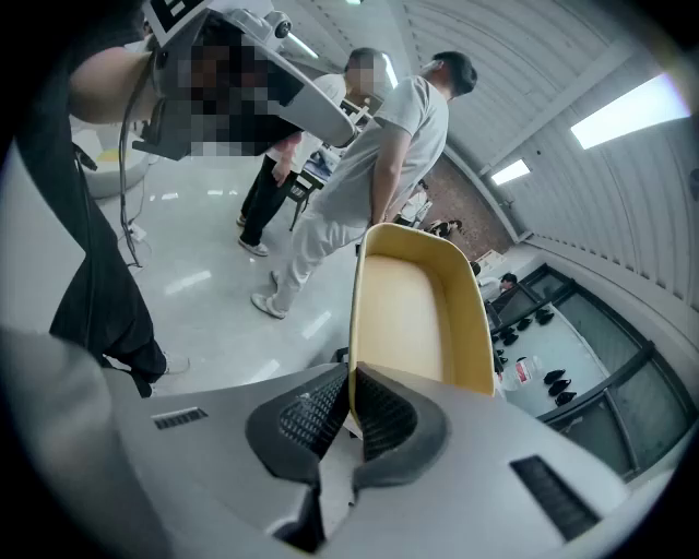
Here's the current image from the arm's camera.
- excess range of the spot at pixel x=275, y=312 relative to the spot at pixel x=476, y=378: 1.19 m
- estimated depth of the spot at pixel x=245, y=227: 1.39 m
- the spot at pixel x=331, y=320 vs the spot at pixel x=488, y=392 nearer: the spot at pixel x=488, y=392
- estimated depth of the spot at pixel x=273, y=325: 1.32 m
- depth reading for the spot at pixel x=369, y=275: 0.17 m
